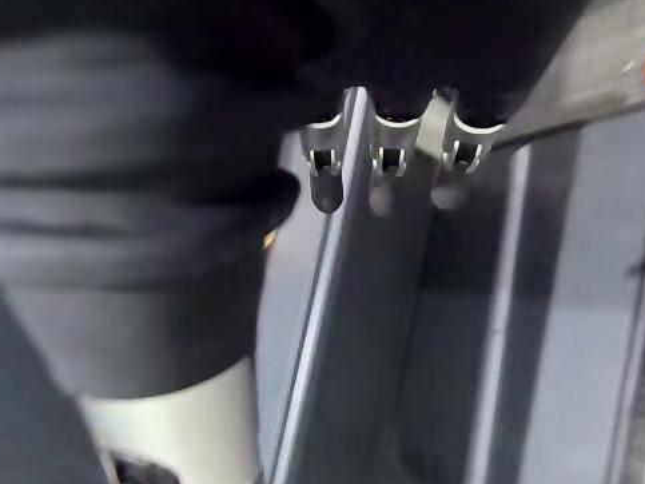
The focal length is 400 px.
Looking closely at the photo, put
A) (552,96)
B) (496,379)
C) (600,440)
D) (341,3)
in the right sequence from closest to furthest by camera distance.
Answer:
(341,3) → (600,440) → (496,379) → (552,96)

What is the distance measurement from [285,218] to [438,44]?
3.9 cm

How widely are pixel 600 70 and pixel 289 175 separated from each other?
74.1 cm

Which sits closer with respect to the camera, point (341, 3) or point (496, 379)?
point (341, 3)

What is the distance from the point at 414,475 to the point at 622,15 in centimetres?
76.9

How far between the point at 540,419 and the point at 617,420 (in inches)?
3.31

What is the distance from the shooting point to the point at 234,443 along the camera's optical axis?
0.373 ft

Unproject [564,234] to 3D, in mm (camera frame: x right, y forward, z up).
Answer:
(325, 546, 9)

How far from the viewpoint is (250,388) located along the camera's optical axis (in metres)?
0.12

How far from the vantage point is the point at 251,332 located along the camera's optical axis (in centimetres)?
10.8

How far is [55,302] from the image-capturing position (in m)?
0.07

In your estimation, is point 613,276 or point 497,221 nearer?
point 613,276

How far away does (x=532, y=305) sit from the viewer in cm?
54.8

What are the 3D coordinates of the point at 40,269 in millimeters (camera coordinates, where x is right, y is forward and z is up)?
(-45, 66, -5)

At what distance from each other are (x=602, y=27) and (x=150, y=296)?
814mm

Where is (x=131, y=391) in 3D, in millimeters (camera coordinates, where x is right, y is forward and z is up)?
(-44, 90, -34)

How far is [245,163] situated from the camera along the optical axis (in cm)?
6.9

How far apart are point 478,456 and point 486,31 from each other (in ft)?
2.00

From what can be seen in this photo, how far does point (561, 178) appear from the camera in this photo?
57.4 cm

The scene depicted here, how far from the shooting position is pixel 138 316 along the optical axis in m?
0.08

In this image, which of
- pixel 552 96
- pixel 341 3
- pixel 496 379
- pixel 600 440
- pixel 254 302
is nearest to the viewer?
pixel 341 3

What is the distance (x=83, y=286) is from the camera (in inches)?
2.74

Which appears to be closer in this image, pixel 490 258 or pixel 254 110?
pixel 254 110
